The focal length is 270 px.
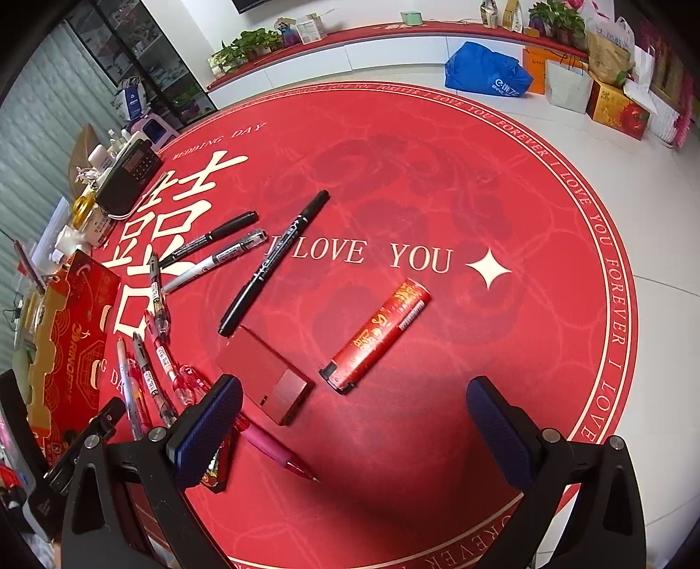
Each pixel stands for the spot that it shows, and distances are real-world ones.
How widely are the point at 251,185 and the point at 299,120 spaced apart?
0.129 m

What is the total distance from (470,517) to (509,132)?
0.320 m

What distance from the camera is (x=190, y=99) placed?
1.429m

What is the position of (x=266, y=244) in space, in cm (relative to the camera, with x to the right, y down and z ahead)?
(-7.2, -4.6, 21.5)

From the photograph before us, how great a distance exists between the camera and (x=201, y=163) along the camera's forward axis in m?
0.337

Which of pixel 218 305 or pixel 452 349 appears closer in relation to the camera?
pixel 452 349

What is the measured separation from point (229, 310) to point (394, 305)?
12.2cm

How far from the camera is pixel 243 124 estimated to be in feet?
1.167

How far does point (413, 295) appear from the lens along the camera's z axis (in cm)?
15.3

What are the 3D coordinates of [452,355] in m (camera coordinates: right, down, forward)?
(0.057, 0.032, 0.144)

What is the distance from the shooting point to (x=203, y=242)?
23.5 centimetres

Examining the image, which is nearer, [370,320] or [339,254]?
[370,320]

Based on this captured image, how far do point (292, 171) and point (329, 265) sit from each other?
0.428 ft

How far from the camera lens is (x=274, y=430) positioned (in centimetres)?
15.3

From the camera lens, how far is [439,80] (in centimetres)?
101.1

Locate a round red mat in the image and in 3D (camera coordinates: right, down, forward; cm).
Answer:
(438, 184), at (6.8, -9.2, 19.4)

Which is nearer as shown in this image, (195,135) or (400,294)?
(400,294)

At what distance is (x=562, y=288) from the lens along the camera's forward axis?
0.448ft
